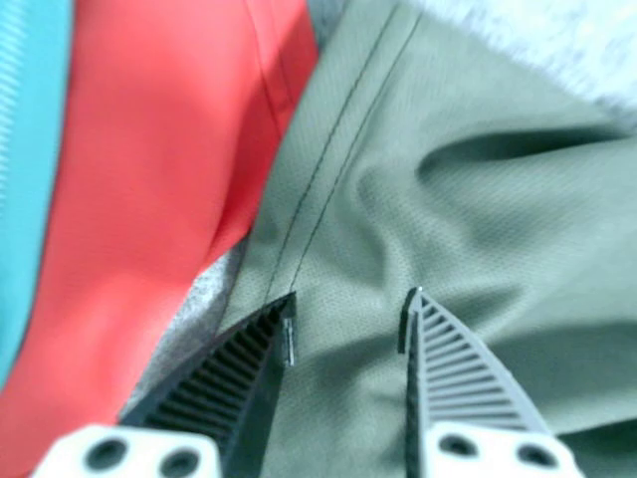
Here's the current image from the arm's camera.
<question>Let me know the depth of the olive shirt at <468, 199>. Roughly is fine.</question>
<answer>about 14 centimetres</answer>
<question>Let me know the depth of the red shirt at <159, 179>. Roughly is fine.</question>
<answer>about 13 centimetres</answer>
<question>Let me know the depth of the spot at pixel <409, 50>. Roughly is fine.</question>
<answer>about 13 centimetres</answer>
